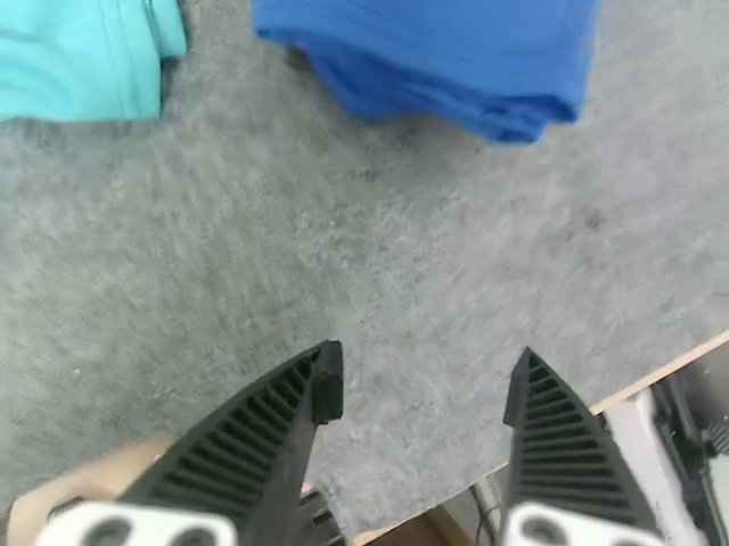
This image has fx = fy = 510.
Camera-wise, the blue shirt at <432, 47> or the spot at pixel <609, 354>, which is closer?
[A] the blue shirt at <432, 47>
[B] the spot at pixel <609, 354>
A
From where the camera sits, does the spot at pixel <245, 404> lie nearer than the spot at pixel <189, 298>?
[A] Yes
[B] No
A
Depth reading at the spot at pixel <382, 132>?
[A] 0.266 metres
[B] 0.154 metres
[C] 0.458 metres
A
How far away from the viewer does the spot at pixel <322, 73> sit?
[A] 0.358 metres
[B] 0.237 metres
B
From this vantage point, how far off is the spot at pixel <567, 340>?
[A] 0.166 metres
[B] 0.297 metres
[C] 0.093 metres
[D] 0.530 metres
B
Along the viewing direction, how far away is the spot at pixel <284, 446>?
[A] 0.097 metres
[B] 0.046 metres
A
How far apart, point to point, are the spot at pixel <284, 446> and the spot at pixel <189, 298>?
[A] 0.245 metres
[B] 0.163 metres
B
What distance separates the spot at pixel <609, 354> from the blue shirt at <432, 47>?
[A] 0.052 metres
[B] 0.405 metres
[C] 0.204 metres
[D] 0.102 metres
C
